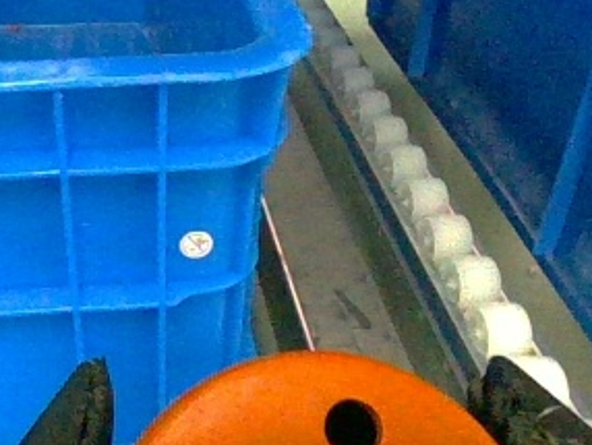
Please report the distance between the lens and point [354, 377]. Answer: Approximately 81 mm.
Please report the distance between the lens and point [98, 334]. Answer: Approximately 248 mm.
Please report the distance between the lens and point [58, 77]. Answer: Approximately 192 mm.
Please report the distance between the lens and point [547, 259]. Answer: Approximately 418 mm.
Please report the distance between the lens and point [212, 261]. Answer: Approximately 246 mm.
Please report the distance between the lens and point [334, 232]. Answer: Approximately 401 mm.
